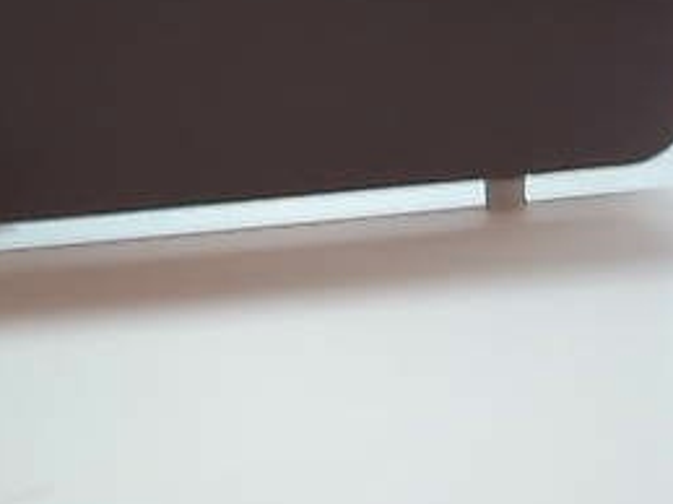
Between pixel (432, 89) and pixel (510, 398), the greater distance from the camera belongs to pixel (432, 89).
Taking pixel (315, 440) as the reference, pixel (144, 24) is farther away by 15.8 cm.
In the depth comparison of pixel (154, 401) and pixel (27, 154), the closer one is pixel (154, 401).
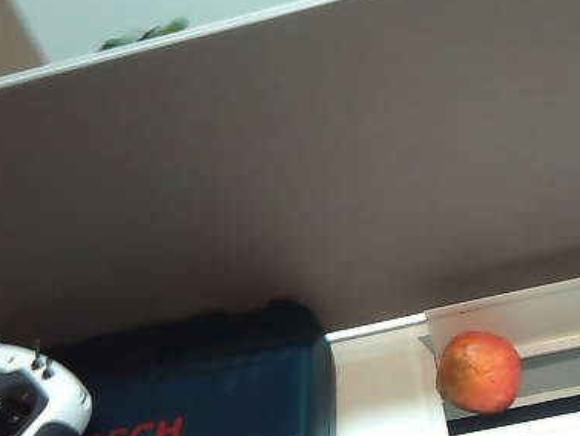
Between pixel (157, 344) and pixel (37, 14), the greater distance from the camera belongs to pixel (37, 14).
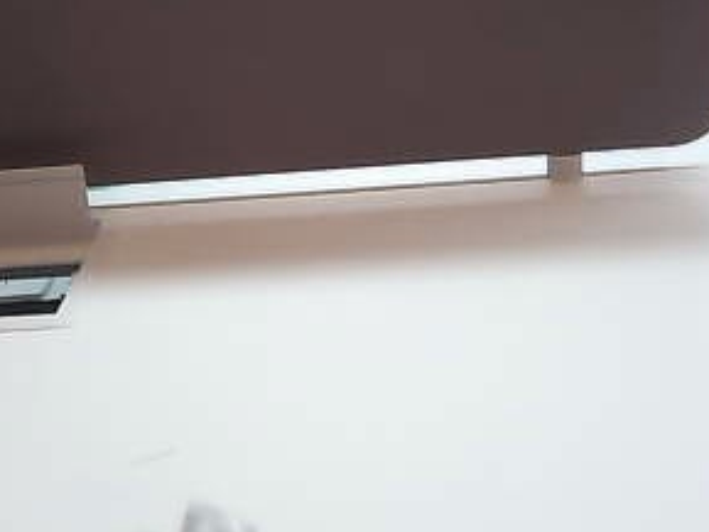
Between pixel (604, 383) and pixel (42, 241), the greater distance from the camera belongs to pixel (42, 241).
